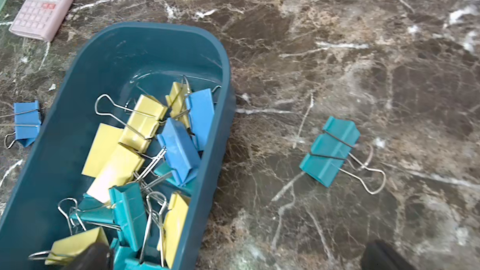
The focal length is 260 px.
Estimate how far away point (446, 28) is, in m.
0.235
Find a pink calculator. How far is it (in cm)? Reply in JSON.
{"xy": [38, 19], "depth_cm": 37.7}
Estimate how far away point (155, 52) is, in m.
0.279
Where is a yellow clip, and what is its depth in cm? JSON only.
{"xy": [109, 134], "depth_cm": 27.3}
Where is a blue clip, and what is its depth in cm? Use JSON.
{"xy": [182, 157], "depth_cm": 22.2}
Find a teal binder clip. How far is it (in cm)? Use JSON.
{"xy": [130, 217], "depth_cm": 22.6}
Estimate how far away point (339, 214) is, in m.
0.210
